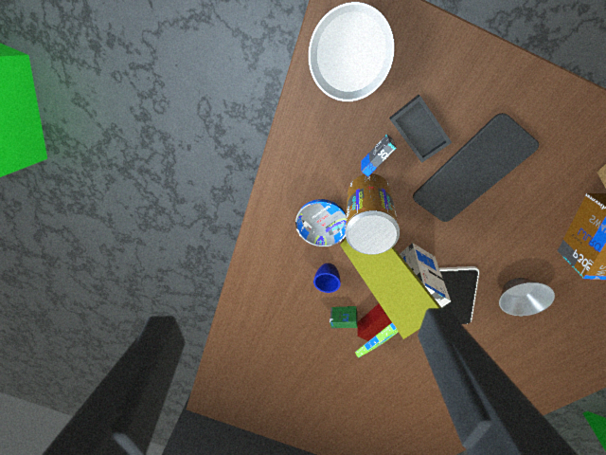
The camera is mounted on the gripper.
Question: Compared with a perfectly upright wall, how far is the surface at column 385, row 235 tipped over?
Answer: 90 deg

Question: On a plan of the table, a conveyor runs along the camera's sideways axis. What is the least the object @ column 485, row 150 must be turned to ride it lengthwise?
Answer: 57 deg

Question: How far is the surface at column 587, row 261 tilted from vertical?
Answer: 1 deg

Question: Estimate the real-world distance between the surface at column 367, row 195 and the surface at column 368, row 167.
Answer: 4.4 centimetres

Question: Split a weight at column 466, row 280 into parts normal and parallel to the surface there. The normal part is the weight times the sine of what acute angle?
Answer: 90 deg

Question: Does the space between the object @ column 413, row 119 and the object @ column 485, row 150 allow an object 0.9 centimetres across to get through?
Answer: yep

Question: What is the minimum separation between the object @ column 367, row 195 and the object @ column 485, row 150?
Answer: 3.4 centimetres

